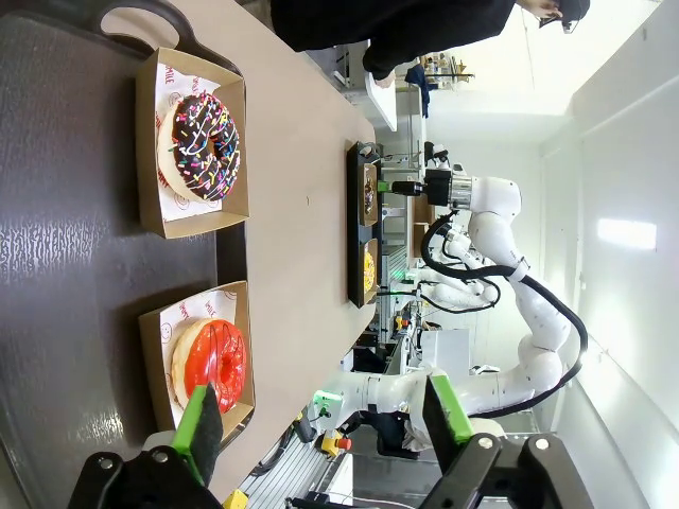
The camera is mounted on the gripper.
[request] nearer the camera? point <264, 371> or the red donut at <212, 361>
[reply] It's the red donut at <212, 361>.
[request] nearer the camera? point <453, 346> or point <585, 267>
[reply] It's point <453, 346>.
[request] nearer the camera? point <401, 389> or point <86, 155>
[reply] It's point <86, 155>.
